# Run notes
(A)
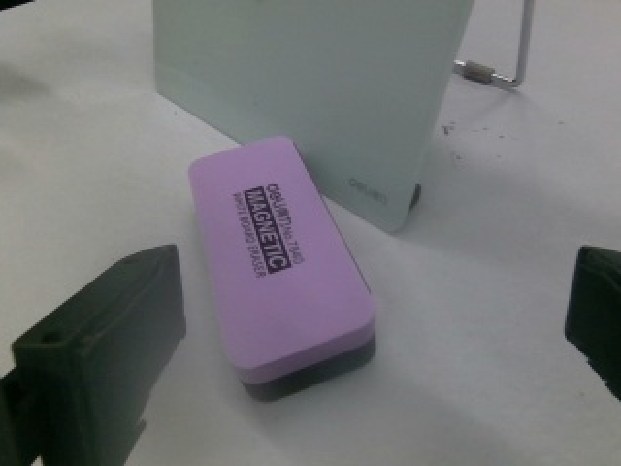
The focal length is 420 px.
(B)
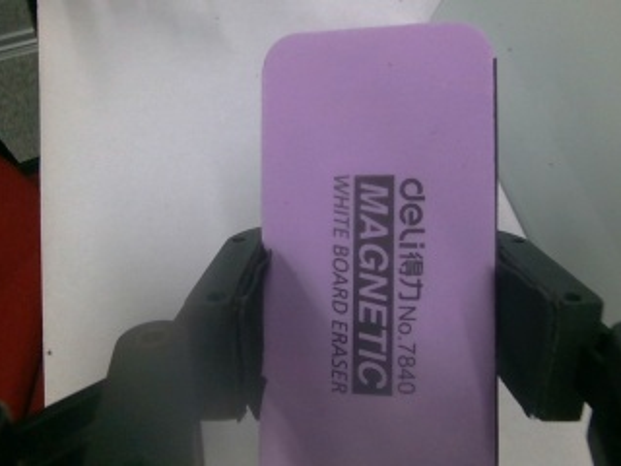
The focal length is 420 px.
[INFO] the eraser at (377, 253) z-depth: 0.078 metres.
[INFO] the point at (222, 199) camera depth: 0.186 metres.
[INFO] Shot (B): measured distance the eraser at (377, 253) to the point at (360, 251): 0.003 metres.
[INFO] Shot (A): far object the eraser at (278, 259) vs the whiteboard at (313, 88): The whiteboard.
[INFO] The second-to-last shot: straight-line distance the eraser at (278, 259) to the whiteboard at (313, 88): 0.089 metres.
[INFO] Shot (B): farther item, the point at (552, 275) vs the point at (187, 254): The point at (187, 254).
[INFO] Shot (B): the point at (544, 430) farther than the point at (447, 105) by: 0.065 metres.
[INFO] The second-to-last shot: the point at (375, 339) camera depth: 0.159 metres.
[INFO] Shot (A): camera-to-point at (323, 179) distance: 0.212 metres.
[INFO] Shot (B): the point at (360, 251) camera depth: 0.079 metres.
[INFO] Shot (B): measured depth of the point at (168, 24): 0.228 metres.
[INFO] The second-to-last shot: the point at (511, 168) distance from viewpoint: 0.208 metres.
